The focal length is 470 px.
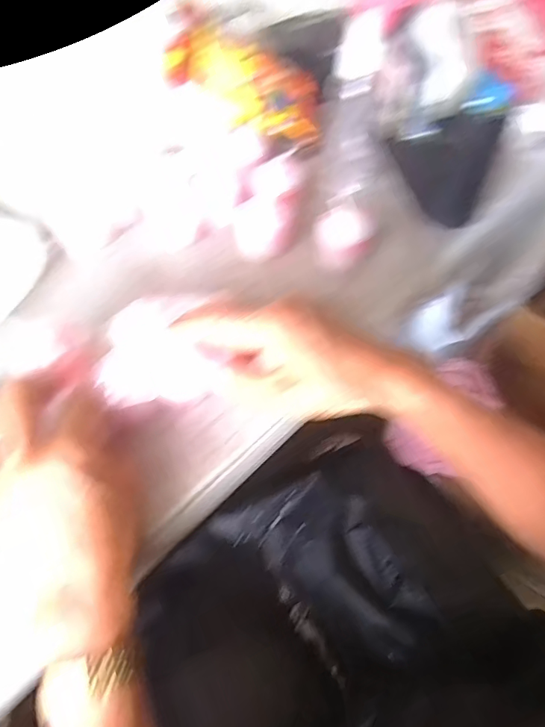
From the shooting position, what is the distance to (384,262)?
0.388 metres

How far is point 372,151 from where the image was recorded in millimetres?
442

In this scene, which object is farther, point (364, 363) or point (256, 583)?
point (256, 583)

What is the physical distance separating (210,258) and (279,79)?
0.205 meters

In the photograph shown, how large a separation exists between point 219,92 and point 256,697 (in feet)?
1.739

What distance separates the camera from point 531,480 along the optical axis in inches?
11.02

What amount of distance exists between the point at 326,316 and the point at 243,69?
12.22 inches

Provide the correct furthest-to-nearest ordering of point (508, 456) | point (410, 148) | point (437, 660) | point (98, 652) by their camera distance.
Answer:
point (410, 148)
point (437, 660)
point (508, 456)
point (98, 652)

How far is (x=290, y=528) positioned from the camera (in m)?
0.446

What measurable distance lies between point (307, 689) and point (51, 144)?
54.4 centimetres

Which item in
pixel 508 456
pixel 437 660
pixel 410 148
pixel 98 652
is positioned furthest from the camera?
pixel 410 148

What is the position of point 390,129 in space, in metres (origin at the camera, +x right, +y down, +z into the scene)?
(0.109, -0.218, 0.435)

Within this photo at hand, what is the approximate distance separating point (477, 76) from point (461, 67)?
19 millimetres

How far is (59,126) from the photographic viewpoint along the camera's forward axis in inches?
17.54

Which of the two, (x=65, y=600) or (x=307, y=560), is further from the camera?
(x=307, y=560)

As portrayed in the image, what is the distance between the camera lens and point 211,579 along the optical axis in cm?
42.7

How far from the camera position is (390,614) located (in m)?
0.401

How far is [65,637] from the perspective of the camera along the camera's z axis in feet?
0.750

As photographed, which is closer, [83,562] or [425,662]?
[83,562]

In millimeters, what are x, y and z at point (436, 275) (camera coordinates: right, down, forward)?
(142, -77, 405)

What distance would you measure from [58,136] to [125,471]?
13.68 inches

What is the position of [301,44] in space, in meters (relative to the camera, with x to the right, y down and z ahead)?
(0.035, -0.374, 0.548)

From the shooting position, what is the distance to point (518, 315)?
59.3 cm
